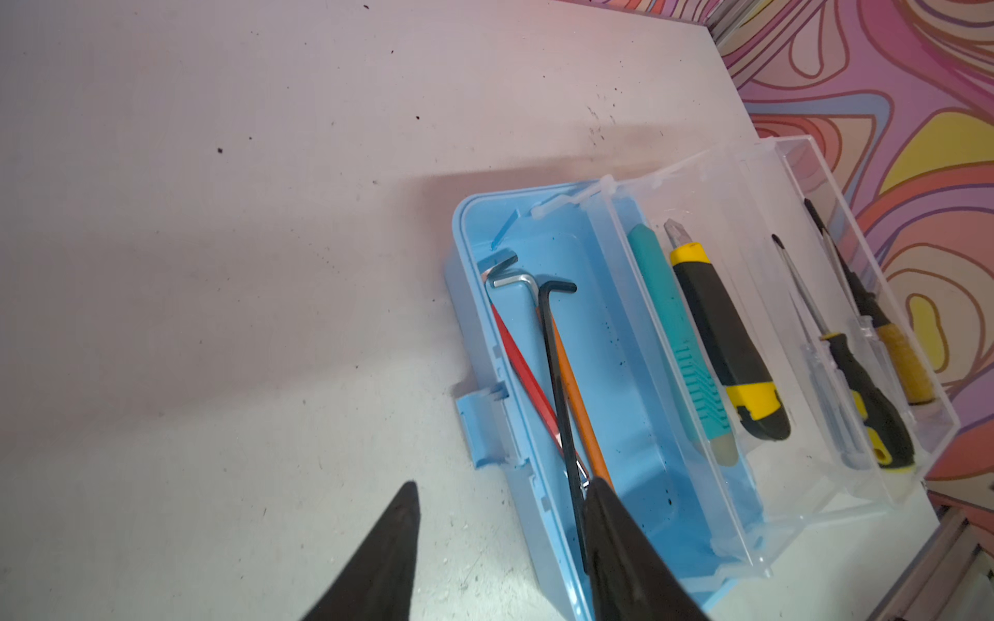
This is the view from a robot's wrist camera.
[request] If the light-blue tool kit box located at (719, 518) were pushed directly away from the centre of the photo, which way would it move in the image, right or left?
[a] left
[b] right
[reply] [b] right
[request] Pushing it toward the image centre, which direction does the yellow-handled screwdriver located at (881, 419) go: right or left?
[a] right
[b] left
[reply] [b] left
